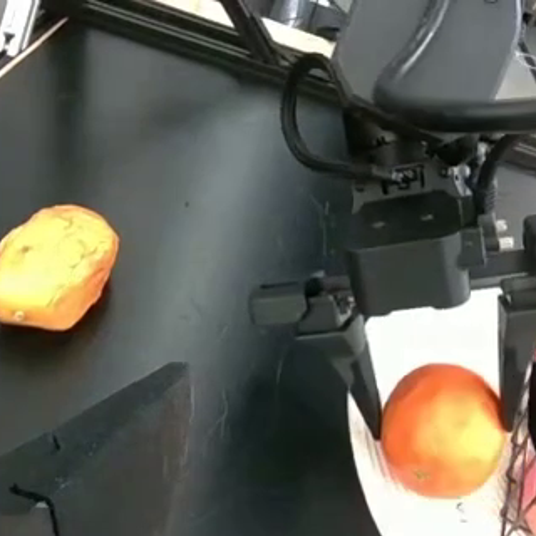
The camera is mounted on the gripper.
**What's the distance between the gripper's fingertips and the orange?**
0.185m

